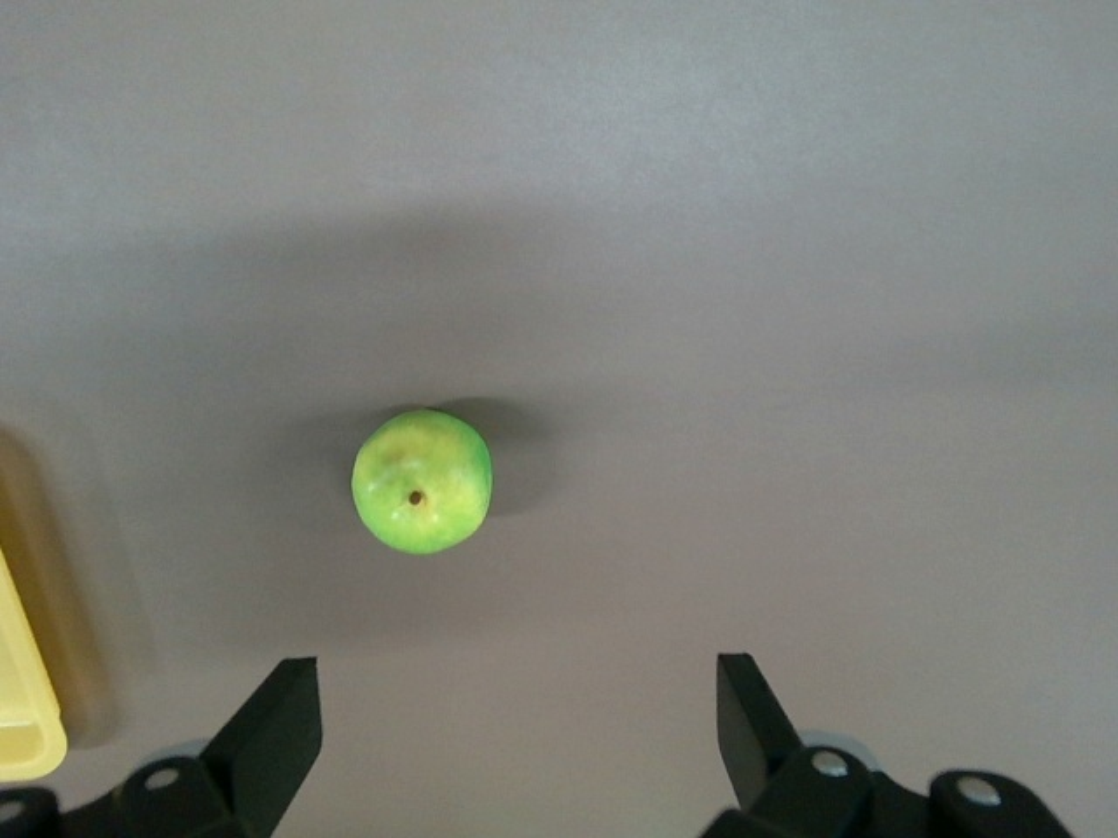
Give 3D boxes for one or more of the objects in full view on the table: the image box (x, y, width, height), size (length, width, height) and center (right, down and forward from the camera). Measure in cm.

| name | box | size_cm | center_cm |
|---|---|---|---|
| green apple | [351, 409, 142, 144] | [7.3, 7.3, 6.9] | [-7.5, 2.8, 39.8] |

